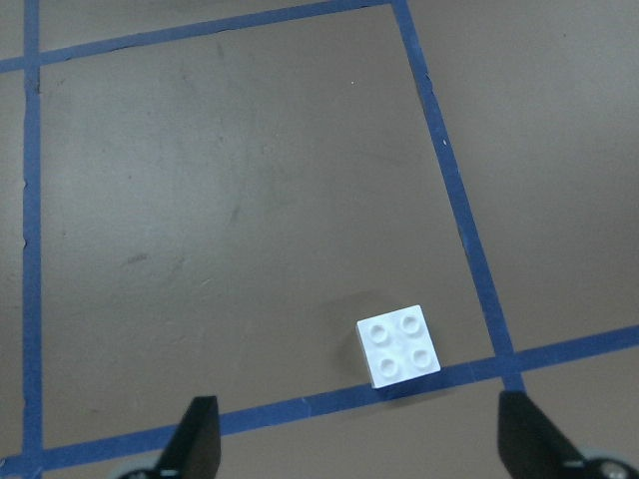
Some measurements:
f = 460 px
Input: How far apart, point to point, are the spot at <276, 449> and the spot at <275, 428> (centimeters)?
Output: about 1.0 cm
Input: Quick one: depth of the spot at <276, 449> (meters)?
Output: about 0.225 m
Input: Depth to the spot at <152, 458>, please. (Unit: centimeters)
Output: about 22.5 cm
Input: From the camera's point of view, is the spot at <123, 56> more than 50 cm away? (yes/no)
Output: no
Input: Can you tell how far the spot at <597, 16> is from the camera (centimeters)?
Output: about 29.5 cm
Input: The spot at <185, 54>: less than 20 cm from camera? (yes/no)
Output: no
